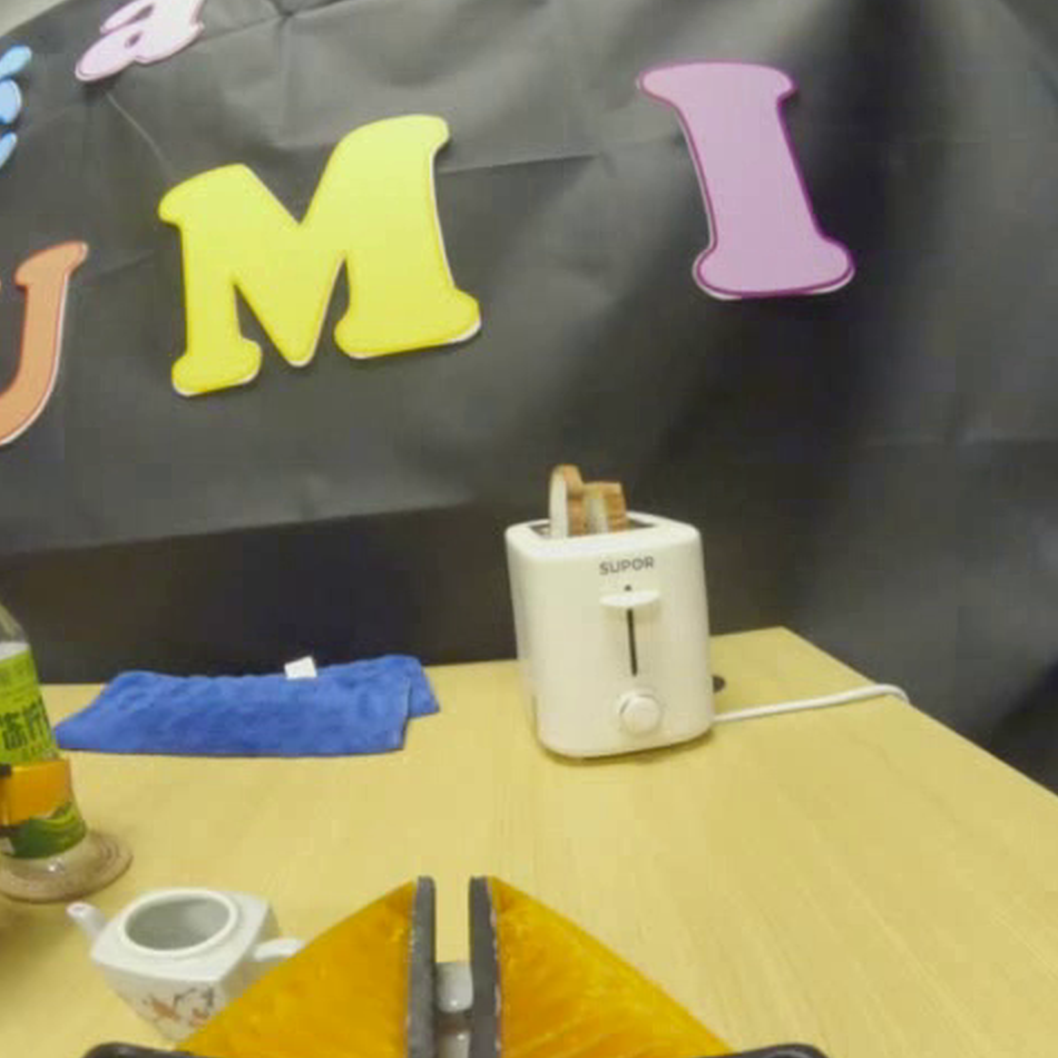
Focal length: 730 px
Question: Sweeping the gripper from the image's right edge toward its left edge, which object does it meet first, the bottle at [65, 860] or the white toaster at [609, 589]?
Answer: the white toaster

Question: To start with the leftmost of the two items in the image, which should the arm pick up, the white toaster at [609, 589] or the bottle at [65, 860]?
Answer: the bottle

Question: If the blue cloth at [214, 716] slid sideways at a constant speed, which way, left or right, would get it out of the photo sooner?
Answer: left

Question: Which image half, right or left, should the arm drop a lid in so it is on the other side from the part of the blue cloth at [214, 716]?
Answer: right

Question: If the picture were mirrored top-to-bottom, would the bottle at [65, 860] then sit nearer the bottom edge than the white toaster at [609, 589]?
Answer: no

